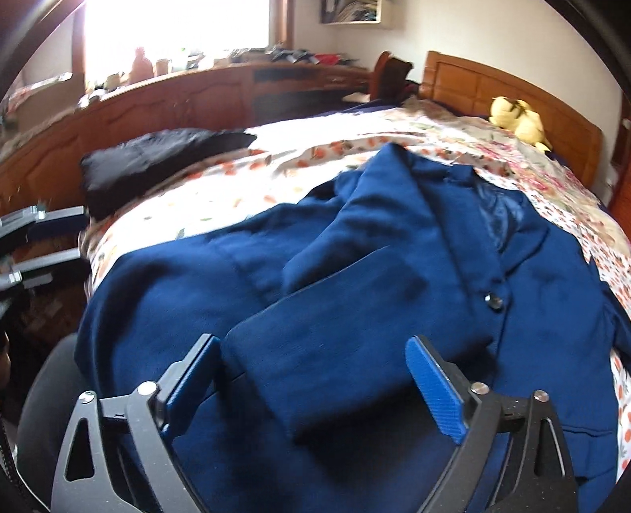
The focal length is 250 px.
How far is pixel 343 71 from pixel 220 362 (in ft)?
6.05

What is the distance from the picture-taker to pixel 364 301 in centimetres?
12.6

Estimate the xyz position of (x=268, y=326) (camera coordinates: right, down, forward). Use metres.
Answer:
(-0.022, 0.033, 0.113)

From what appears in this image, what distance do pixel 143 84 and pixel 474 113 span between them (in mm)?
1884

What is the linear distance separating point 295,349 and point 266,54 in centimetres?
175.1

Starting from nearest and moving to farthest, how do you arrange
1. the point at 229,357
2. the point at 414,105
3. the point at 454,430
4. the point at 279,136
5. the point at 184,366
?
the point at 454,430 < the point at 184,366 < the point at 229,357 < the point at 279,136 < the point at 414,105

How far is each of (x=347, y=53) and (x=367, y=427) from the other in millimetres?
2451

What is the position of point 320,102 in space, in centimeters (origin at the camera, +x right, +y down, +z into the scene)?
(3.2, -98.0, 136.7)

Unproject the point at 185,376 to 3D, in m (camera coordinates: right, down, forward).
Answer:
(-0.044, 0.040, 0.069)

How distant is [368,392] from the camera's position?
9.2 cm

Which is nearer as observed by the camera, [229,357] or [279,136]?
[229,357]

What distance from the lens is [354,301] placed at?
0.411ft

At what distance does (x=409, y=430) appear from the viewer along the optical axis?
0.300ft

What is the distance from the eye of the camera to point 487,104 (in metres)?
1.16

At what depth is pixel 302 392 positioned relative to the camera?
9.2cm

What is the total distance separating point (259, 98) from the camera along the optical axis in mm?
1060

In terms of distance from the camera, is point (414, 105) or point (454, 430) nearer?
point (454, 430)

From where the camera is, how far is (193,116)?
33.58 inches

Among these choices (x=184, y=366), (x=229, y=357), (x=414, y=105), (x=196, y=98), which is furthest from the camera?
(x=414, y=105)

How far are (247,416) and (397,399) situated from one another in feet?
0.23

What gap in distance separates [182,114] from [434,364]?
113.7 cm

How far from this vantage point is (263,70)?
970 millimetres
